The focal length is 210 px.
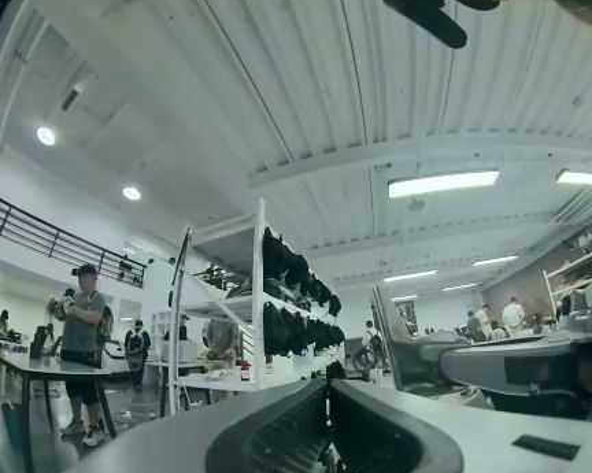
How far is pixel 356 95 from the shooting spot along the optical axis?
1568 millimetres

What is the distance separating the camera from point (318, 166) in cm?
205.3

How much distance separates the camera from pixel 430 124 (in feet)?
5.525

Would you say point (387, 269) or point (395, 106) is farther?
point (387, 269)

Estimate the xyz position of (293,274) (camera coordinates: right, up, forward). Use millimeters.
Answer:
(-17, -261, 1409)

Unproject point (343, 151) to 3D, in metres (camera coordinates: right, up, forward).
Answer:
(0.448, 0.860, 2.023)

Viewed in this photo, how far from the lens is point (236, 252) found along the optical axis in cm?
155.3

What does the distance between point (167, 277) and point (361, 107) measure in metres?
7.245

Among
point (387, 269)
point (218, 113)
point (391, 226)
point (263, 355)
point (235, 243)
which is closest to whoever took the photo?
point (263, 355)

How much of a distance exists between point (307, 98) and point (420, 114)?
1002 millimetres

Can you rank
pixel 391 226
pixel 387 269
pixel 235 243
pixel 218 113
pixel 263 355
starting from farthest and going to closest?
pixel 387 269, pixel 391 226, pixel 218 113, pixel 235 243, pixel 263 355

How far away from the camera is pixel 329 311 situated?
247.1 centimetres

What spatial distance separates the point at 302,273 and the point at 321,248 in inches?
98.08

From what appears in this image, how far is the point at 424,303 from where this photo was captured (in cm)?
461.7

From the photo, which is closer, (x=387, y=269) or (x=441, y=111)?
(x=441, y=111)

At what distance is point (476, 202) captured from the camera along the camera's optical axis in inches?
101.36

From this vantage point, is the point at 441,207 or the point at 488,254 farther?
the point at 488,254

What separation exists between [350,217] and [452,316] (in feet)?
13.570

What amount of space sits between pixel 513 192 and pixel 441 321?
363.0cm

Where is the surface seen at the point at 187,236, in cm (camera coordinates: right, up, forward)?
(-74.8, 1.9, 139.3)

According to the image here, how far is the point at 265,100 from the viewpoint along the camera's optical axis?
5.384ft

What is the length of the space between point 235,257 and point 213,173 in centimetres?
87.4

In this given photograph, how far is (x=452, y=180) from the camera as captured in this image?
174.7 cm
